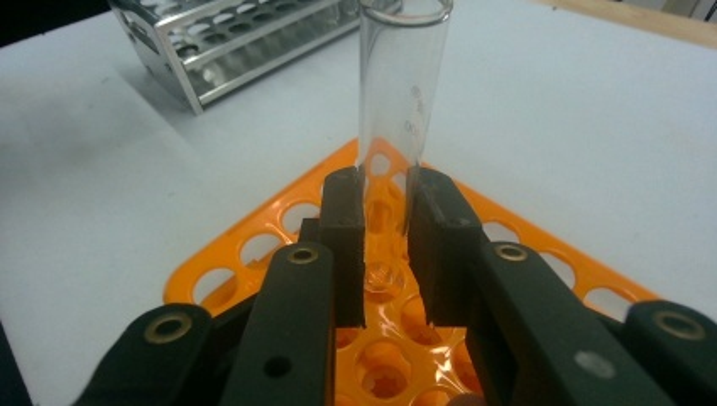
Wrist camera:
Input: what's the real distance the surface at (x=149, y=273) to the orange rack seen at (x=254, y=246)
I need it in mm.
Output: 85 millimeters.
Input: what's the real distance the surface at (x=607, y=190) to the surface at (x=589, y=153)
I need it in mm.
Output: 32 millimeters.
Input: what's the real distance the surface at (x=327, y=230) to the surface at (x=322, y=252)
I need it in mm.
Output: 5 millimeters.
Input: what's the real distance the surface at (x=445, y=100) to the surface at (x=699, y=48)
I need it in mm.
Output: 226 millimeters.
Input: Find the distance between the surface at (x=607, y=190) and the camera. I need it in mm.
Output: 218 millimeters.
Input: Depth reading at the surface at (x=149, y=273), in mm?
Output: 203 millimeters.
